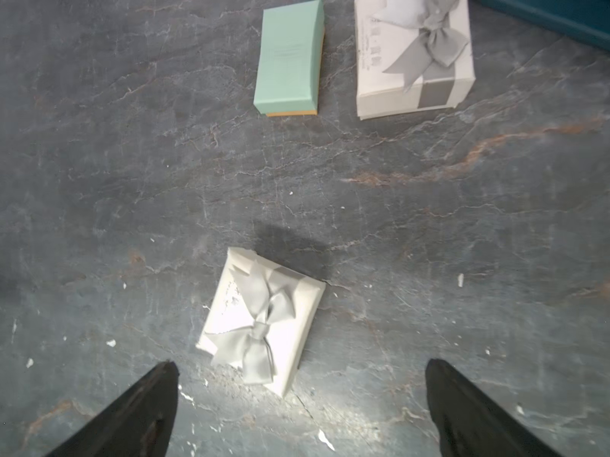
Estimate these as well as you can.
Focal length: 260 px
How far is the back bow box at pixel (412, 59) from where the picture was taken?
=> approximately 0.170 metres
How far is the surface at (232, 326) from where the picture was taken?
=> approximately 0.181 metres
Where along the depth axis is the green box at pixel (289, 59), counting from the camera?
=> approximately 0.204 metres
